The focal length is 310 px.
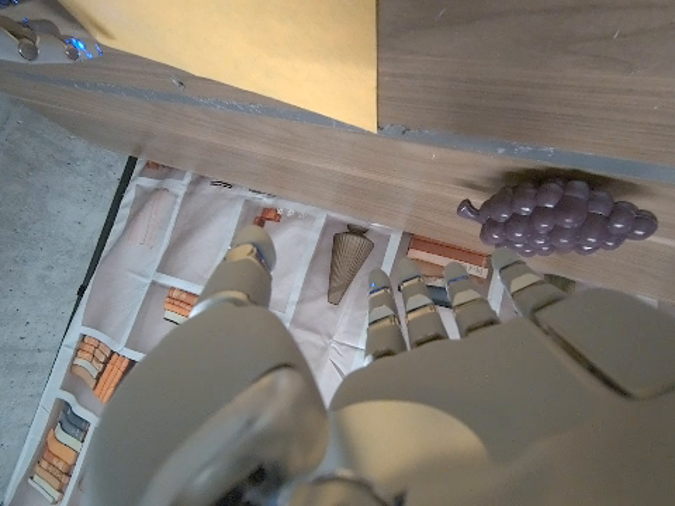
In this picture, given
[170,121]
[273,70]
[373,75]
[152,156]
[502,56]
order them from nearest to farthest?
[502,56]
[373,75]
[273,70]
[170,121]
[152,156]

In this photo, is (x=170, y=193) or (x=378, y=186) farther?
(x=170, y=193)

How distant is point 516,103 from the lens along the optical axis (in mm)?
186

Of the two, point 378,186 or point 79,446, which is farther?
point 79,446

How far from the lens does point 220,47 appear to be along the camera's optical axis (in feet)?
0.88

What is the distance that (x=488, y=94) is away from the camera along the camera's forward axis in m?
0.19

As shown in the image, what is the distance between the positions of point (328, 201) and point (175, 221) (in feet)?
1.28

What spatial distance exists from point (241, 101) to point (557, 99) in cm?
28.4

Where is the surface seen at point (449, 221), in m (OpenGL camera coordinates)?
(0.148, 0.038, -0.396)

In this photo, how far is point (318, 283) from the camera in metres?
0.53

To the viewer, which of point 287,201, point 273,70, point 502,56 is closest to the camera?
point 502,56

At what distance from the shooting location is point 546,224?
21.6 centimetres

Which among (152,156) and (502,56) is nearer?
(502,56)

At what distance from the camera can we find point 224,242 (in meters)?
0.64

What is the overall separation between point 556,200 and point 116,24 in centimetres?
39.1

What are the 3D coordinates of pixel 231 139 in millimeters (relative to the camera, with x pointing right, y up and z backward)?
(-141, 141, -451)

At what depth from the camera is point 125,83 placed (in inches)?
16.57

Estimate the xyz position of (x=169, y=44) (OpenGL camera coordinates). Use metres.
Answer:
(-0.143, 0.165, -0.295)

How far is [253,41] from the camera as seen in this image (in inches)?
9.55

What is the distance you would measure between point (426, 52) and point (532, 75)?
6.0 centimetres

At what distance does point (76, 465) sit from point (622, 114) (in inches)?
37.31

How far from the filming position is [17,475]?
0.72m

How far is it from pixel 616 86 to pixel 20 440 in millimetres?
1205
